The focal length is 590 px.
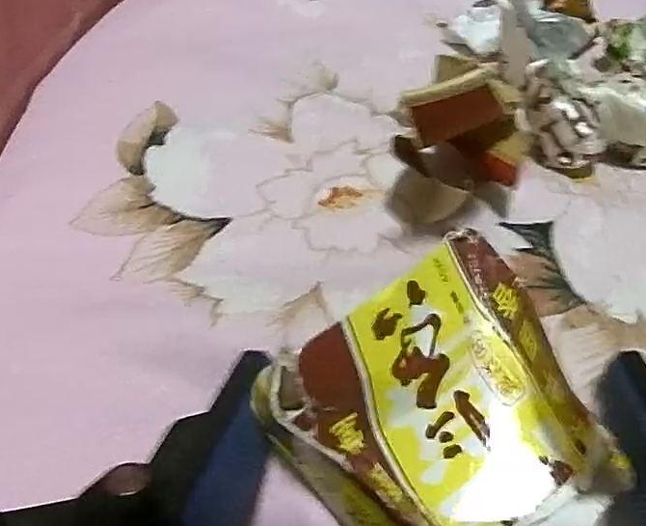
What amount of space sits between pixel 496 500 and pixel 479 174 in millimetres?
78

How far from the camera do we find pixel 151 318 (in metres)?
0.14

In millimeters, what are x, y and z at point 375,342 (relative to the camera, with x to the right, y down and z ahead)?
(8, 13, 94)

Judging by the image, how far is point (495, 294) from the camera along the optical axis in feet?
0.35

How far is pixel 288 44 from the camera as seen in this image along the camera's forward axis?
0.689 feet

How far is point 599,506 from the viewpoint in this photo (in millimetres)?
99

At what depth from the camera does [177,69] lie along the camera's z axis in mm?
200

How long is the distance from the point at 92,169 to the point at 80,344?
6.2cm

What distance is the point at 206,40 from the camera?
0.21m

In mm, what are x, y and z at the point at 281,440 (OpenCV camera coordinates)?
(-9, 33, 108)

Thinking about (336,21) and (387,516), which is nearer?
(387,516)

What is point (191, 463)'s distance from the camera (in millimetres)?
87

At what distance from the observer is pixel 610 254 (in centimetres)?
13.7

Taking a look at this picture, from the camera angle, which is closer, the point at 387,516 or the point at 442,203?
the point at 387,516

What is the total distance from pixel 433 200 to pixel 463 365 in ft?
0.17

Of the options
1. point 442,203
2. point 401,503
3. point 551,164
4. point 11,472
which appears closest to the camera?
point 401,503

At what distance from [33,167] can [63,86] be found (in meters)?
0.05

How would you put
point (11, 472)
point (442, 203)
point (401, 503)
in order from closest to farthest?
point (401, 503) < point (11, 472) < point (442, 203)

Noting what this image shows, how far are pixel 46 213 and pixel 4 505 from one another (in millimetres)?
86

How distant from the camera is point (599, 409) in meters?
0.11

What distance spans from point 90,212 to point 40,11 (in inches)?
4.91

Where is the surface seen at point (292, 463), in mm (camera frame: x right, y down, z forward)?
(-7, 39, 110)

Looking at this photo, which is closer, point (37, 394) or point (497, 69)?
point (37, 394)
